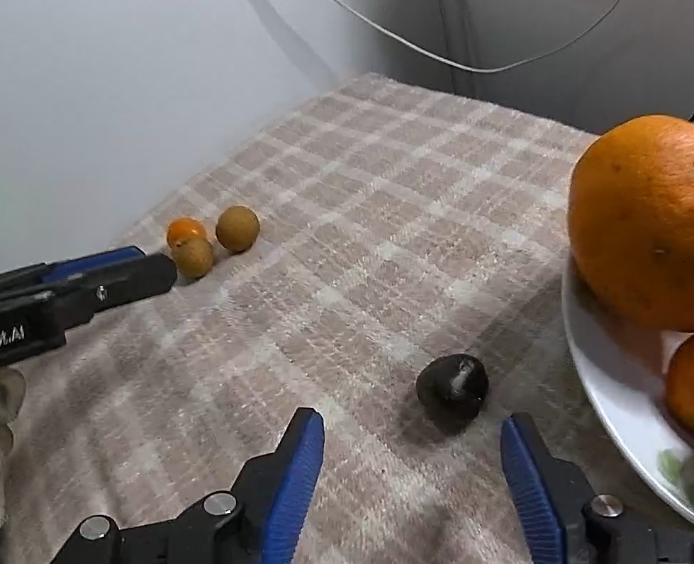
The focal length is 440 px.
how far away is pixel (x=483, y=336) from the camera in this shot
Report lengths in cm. About 16.9 centimetres
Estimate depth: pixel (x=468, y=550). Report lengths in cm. About 11.5 centimetres
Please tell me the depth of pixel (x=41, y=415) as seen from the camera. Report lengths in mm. About 213 millimetres
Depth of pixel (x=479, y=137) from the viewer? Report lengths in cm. About 26.8 centimetres
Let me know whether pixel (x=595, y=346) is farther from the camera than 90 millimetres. Yes
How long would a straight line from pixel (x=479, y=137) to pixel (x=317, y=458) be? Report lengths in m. About 0.232 metres
